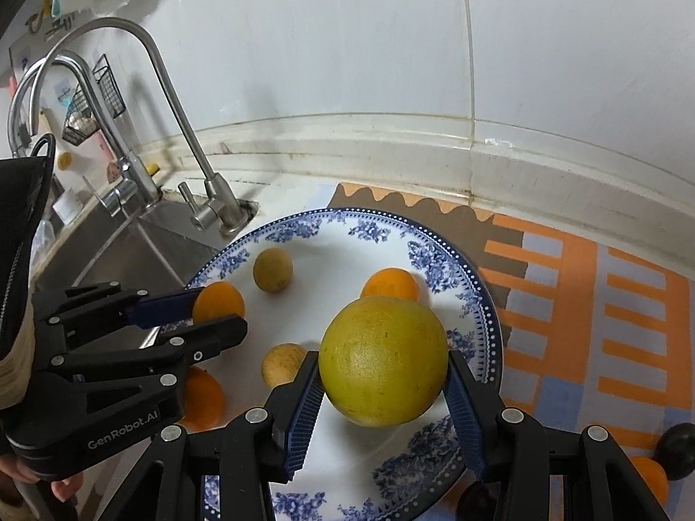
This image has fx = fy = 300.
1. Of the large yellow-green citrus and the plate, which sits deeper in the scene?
the plate
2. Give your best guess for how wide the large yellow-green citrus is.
0.044 m
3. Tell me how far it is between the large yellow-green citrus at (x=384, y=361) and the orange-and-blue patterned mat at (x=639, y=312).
0.168 m
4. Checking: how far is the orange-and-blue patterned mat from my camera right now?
0.139 m
